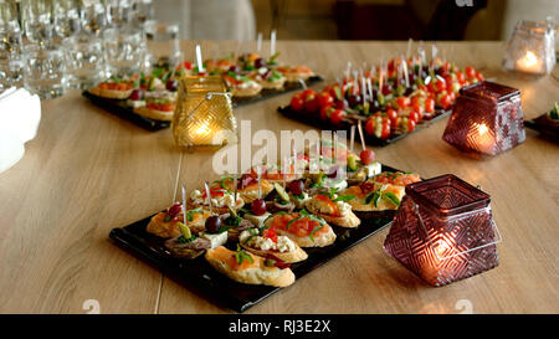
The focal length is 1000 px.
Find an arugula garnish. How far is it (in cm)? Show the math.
Pixel: (381, 195)
Opposite edges: (365, 196), (399, 199)
Span in the image = √((399 - 365)² + (199 - 196)²) = 34 px
Real span ≈ 3.4 cm
Distance = focal length · real span / span in the image = 1000 · 3.4 / 34 = 100.0 cm
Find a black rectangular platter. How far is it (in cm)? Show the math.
Pixel: (224, 284)
Opposite edges: (122, 247), (390, 222)
Span in the image = √((390 - 122)² + (247 - 222)²) = 269 px
Real span ≈ 24.2 cm
Distance = focal length · real span / span in the image = 1000 · 24.2 / 269 = 90.0 cm
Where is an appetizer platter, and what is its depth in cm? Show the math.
Pixel: (268, 222)
Opposite edges: (139, 257), (418, 178)
Span in the image = √((418 - 139)² + (257 - 178)²) = 290 px
Real span ≈ 27.5 cm
Distance = focal length · real span / span in the image = 1000 · 27.5 / 290 = 94.8 cm
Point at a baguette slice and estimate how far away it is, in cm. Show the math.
Pixel: (249, 268)
Opposite edges: (205, 256), (293, 281)
Span in the image = √((293 - 205)² + (281 - 256)²) = 91 px
Real span ≈ 8.0 cm
Distance = focal length · real span / span in the image = 1000 · 8.0 / 91 = 87.9 cm
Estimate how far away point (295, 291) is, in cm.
87.7
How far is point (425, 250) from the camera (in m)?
0.883
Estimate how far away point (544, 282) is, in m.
0.895
